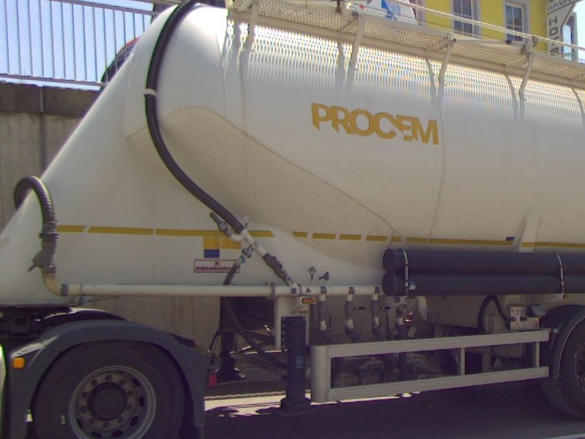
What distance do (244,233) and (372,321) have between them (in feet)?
4.52

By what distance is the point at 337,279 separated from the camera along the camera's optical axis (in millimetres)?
5945

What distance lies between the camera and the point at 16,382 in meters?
4.61

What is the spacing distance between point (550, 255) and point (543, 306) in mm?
582

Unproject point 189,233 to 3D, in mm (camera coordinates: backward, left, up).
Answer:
(-5984, 878, -120)

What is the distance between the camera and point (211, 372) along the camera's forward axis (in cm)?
537

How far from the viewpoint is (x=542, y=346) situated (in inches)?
284

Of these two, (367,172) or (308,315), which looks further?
(308,315)

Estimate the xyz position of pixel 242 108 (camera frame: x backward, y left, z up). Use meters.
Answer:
(-5.56, 0.38, 0.85)

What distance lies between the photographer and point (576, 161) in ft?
22.3

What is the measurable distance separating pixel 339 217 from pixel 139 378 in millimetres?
2107

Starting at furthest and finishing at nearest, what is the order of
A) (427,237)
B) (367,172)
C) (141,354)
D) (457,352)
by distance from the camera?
(457,352) > (427,237) > (367,172) > (141,354)

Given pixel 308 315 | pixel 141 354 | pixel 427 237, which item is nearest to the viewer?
pixel 141 354

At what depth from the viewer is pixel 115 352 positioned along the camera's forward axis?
5234 mm

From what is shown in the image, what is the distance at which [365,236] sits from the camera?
6.10 m

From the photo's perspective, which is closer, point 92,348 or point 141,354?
point 92,348

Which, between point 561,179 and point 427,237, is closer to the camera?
point 427,237

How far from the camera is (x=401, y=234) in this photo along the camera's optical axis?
6300mm

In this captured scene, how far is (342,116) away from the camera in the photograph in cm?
570

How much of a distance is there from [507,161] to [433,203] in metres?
0.89

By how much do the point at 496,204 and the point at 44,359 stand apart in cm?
416

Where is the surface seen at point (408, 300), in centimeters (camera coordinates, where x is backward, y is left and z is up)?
(-656, -115, -76)

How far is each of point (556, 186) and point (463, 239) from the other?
1.18 m
